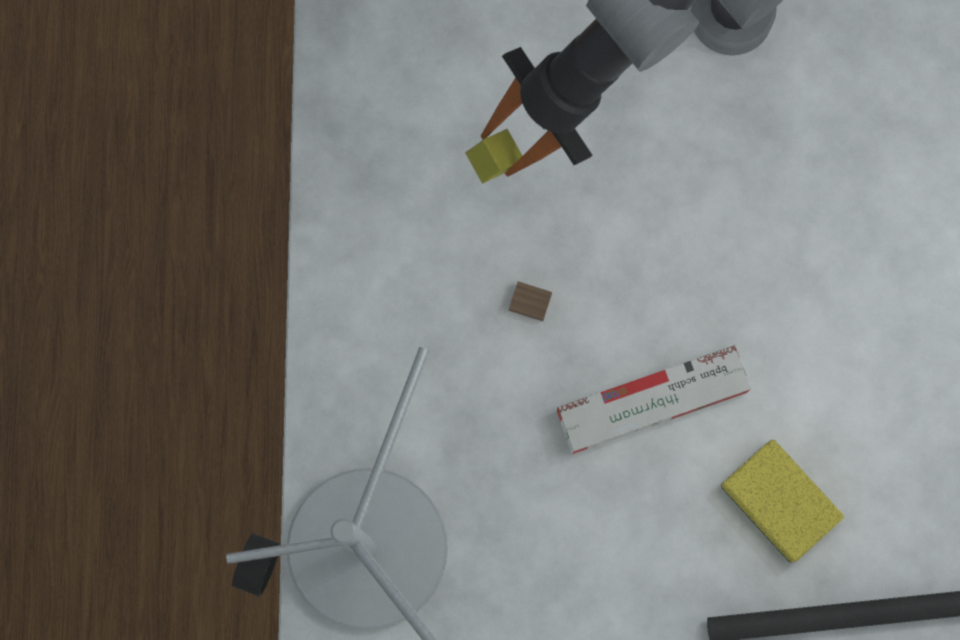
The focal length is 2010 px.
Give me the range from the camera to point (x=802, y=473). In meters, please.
1.98

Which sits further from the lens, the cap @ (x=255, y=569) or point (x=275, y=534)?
point (x=275, y=534)

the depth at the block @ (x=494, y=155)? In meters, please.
1.87

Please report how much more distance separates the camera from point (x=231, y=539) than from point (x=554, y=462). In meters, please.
0.88

